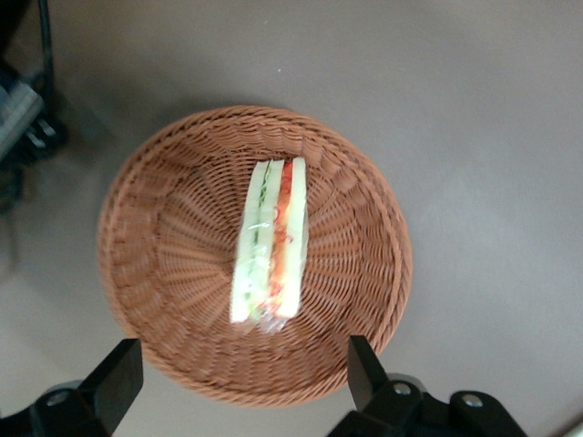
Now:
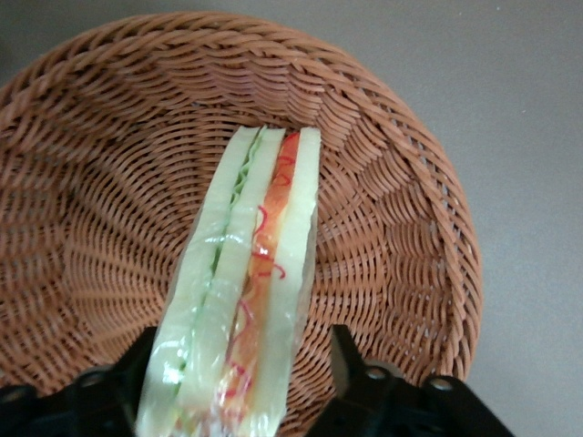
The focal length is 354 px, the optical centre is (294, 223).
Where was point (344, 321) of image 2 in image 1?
[337, 273]
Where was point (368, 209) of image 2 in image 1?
[342, 200]
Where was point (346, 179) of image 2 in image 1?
[325, 184]
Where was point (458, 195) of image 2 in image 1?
[385, 187]
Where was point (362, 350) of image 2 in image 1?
[352, 290]
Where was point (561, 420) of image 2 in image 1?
[490, 321]
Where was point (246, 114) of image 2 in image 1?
[259, 153]
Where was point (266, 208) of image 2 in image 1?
[278, 207]
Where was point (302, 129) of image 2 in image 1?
[294, 159]
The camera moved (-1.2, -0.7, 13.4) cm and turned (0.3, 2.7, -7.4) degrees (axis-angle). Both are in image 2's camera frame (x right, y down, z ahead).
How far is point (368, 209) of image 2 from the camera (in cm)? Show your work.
Same point in image 1: (342, 200)
Lens distortion: small
With the camera's turn undone = (342, 200) rotated by (-0.3, -2.7, 7.4) degrees = (328, 207)
Disparity in x = 328 - 368 = -40 px
Pixels from centre = 328 - 294 = 34 px
Depth = (focal length * move right - pixels from centre * move ahead) / disparity = (354 * (-1.2) - 34 * 13.4) / (-40) = (-424.8 - 455.6) / (-40) = -880.4 / (-40) = 22.0 cm
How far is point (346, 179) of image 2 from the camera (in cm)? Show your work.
Same point in image 1: (325, 184)
Lens distortion: small
With the camera's turn undone = (325, 184) rotated by (-0.3, -2.7, 7.4) degrees = (313, 189)
Disparity in x = 313 - 346 = -33 px
Pixels from centre = 313 - 294 = 19 px
Depth = (focal length * move right - pixels from centre * move ahead) / disparity = (354 * (-1.2) - 19 * 13.4) / (-33) = (-424.8 - 254.6) / (-33) = -679.4 / (-33) = 20.6 cm
